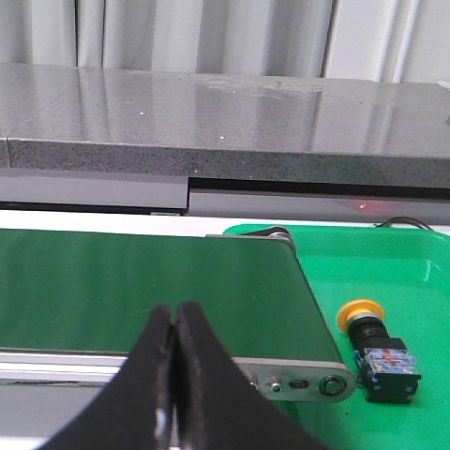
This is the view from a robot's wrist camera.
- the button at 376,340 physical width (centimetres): 3.8
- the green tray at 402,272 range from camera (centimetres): 49.9
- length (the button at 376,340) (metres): 0.084
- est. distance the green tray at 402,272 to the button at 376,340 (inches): 7.2
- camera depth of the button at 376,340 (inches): 13.6
